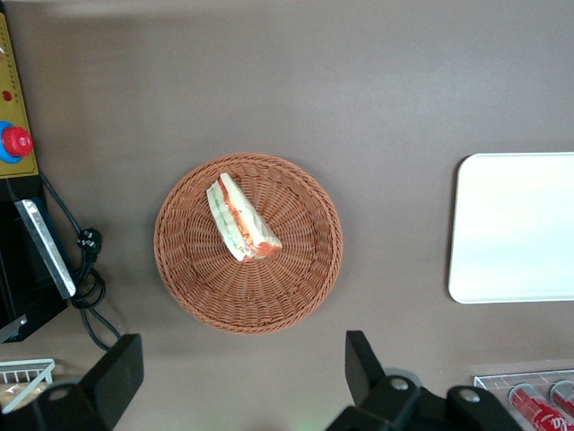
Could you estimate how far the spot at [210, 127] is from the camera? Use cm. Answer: 55.4
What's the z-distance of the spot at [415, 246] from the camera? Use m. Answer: 0.603
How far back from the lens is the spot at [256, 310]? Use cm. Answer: 59.3
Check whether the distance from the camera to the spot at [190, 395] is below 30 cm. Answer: no
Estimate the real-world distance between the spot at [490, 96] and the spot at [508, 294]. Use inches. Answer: 13.7
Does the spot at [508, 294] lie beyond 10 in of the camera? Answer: yes
